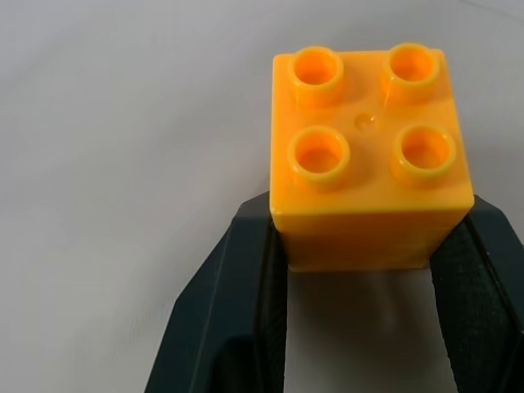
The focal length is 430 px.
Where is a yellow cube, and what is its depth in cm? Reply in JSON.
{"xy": [370, 181], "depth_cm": 7.2}
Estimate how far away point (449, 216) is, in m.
0.07
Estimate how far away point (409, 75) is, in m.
0.08
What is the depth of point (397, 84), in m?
0.08
